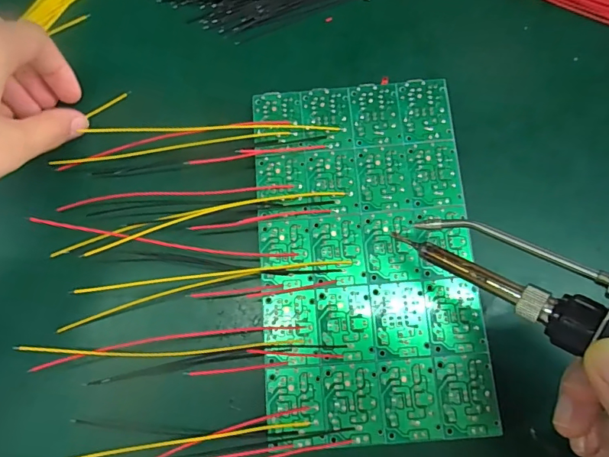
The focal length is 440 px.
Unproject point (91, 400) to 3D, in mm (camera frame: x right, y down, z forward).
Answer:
(-111, 90, 227)

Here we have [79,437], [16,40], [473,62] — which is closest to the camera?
[16,40]

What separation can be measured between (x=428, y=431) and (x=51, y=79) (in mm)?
259

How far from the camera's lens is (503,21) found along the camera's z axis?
25.5cm

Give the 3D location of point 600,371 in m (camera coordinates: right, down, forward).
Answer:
(0.090, 0.043, 0.133)

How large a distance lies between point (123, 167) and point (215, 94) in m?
0.066

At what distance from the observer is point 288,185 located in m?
0.222

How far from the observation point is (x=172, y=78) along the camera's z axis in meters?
0.252

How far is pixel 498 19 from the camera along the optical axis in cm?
25.5

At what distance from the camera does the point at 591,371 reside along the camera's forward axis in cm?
13.6

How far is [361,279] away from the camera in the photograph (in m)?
0.210

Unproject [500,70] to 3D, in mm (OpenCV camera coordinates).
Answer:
(111, -89, 247)

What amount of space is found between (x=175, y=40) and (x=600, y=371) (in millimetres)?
259

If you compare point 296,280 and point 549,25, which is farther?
point 549,25

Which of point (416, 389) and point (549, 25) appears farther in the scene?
point (549, 25)

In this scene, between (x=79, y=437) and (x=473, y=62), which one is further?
(x=473, y=62)

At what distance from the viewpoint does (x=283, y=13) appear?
0.260 metres

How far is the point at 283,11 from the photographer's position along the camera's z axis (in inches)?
10.26

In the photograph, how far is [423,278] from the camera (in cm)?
21.0

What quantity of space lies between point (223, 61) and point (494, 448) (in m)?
0.253

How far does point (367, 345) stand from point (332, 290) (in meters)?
0.030

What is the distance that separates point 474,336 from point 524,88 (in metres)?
0.143

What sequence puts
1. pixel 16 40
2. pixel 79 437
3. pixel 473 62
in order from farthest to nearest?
pixel 473 62 > pixel 79 437 > pixel 16 40
